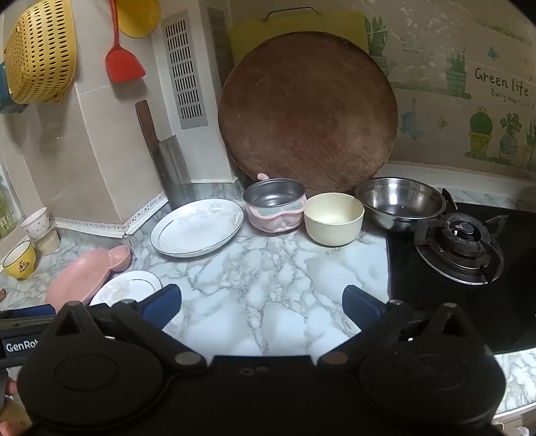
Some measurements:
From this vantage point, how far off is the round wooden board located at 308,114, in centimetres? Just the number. 46.5
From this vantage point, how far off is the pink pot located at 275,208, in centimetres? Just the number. 44.4
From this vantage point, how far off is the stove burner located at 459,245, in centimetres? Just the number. 32.3
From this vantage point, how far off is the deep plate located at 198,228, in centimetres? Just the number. 55.8
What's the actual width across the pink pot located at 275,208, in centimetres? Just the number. 11.3
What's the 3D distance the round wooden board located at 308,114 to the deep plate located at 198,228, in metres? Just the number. 0.346
